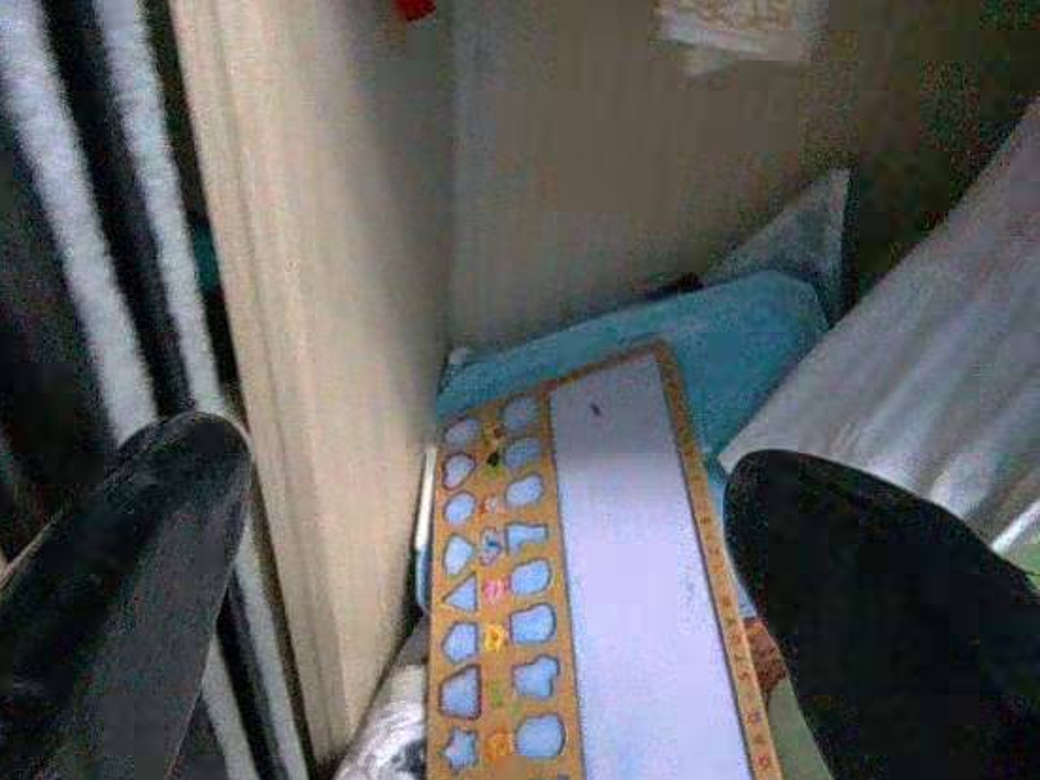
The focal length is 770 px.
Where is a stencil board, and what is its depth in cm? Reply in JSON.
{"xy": [601, 735], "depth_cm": 43.5}
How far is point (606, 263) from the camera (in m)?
0.62
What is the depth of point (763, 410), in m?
0.49
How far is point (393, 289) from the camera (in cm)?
45.1
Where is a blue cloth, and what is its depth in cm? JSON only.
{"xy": [735, 337], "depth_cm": 53.6}
